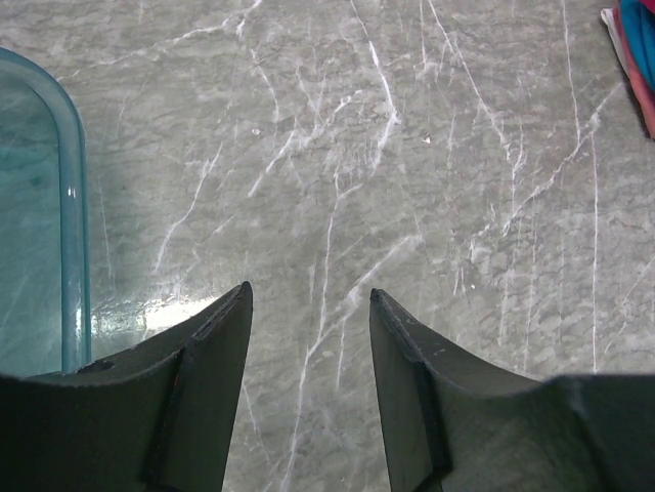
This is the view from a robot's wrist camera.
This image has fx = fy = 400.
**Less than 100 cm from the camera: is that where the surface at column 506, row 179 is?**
yep

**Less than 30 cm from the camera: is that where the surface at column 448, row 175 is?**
nope

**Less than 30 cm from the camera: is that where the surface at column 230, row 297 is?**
yep

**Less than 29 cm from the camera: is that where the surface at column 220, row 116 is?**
nope

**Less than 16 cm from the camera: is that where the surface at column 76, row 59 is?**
nope

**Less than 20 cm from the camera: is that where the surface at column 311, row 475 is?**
nope

